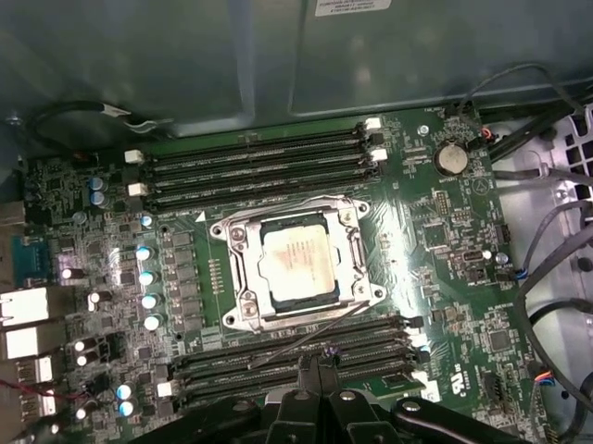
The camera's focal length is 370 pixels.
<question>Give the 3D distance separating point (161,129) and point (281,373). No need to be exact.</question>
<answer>7 inches</answer>
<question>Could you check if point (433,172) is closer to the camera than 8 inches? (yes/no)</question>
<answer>No</answer>
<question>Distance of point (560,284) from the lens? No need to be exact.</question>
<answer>10 inches</answer>
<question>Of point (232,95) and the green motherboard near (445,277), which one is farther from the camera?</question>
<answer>The green motherboard near (445,277)</answer>
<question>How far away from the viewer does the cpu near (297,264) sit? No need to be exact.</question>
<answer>9 inches</answer>
